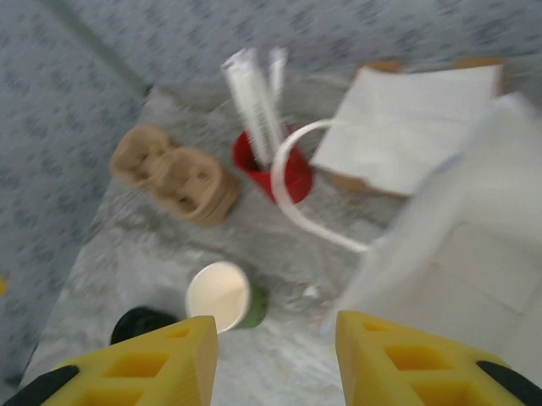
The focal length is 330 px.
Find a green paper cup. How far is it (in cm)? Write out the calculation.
Location: (221, 292)
Opposite edges: (192, 279), (263, 318)
Apparent span = sqrt((263 - 192)^2 + (318 - 279)^2) = 81 px
Real span ≈ 11.6 cm
Distance = focal length * real span / apparent span = 330 * 11.6 / 81 = 47.3 cm
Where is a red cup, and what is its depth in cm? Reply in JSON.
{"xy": [298, 177], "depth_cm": 49.5}
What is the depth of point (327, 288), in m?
0.480
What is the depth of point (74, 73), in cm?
73.0
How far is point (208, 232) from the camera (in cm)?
60.0
